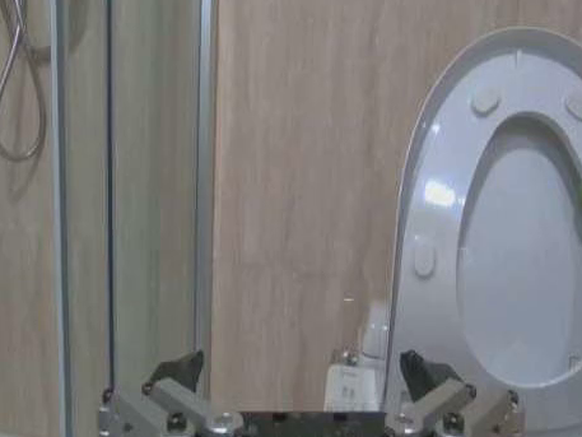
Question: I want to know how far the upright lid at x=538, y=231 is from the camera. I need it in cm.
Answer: 63.6 centimetres

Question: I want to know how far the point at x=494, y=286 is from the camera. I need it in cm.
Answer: 63.7 centimetres

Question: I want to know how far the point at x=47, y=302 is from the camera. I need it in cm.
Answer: 103.5 centimetres

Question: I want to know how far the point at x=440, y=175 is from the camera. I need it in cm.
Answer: 62.2 centimetres

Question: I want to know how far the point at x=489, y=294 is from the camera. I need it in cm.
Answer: 63.5 centimetres

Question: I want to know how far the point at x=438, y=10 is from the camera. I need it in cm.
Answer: 87.9 centimetres

